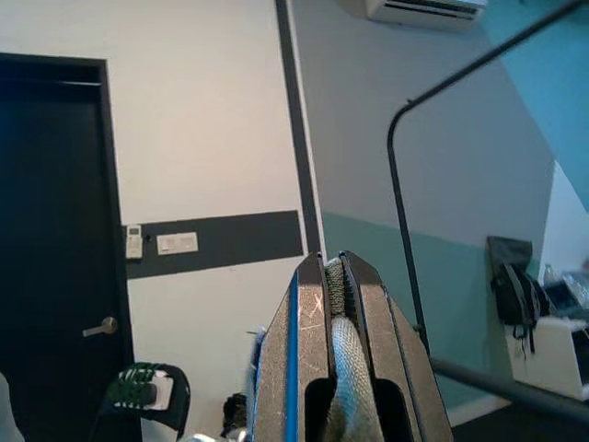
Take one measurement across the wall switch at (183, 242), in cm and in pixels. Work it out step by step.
True size ≈ 14.9 cm
Opposite edges: (158, 245), (197, 241)
Size in pixels = sqrt((197 - 158)^2 + (245 - 241)^2) = 39 px
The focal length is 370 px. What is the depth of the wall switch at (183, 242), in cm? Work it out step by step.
Distance = focal length * true size / size in pixels = 370 * 14.9 / 39 = 141.4 cm
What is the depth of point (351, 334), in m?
0.076
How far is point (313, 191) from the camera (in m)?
1.692
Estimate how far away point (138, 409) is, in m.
1.117
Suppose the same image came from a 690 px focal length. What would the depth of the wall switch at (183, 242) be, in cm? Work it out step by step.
Distance = focal length * true size / size in pixels = 690 * 14.9 / 39 = 263.6 cm
